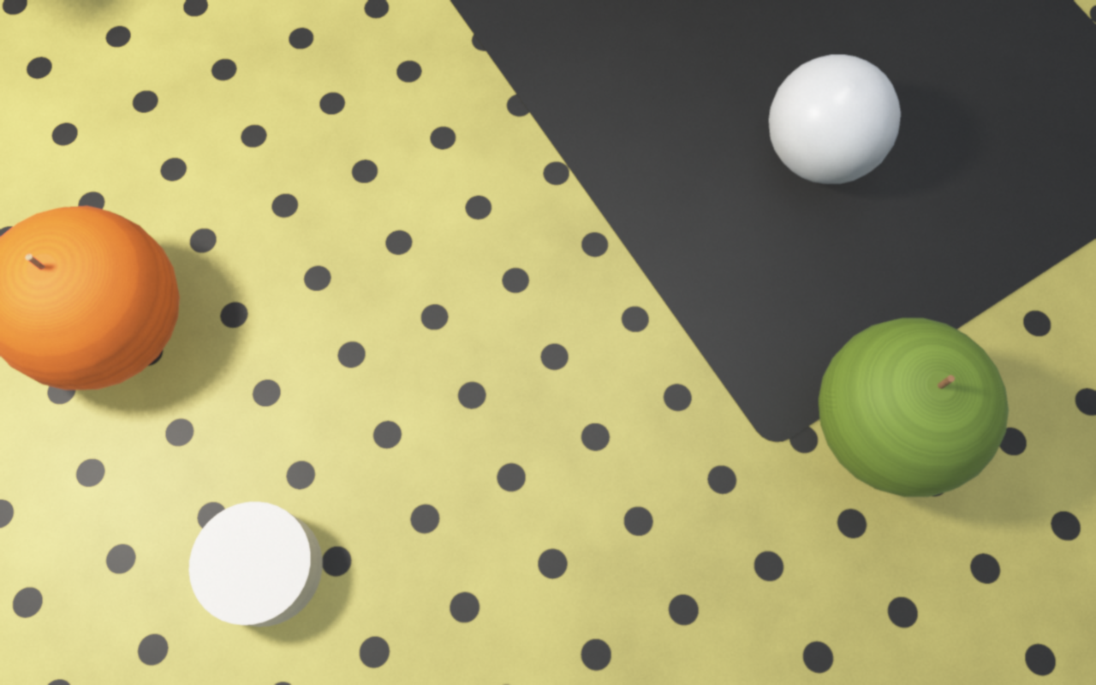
How far away from the viewer does the cylinder at <255, 565> sit (cm)? Roughly is fine. 40 cm
Range to the spot at <846, 396> (cm)? Roughly is fine. 40 cm
how far between the spot at <878, 472> and the cylinder at <255, 565>
I need it in cm. Roughly is fine. 25 cm
Would you say the spot at <1015, 682> lies more than 20 cm from where the camera is? (yes/no) yes
The ball at <834, 119> — depth (cm)? Roughly is fine. 43 cm
Next: depth of the spot at <685, 28> minus depth of the spot at <981, 459>. I need it in cm. Roughly is fine. 12 cm
Are the camera and the spot at <878, 472> separated by more than 30 cm? (yes/no) yes
What's the camera depth reading for the spot at <824, 164> (cm)? Roughly is fine. 44 cm
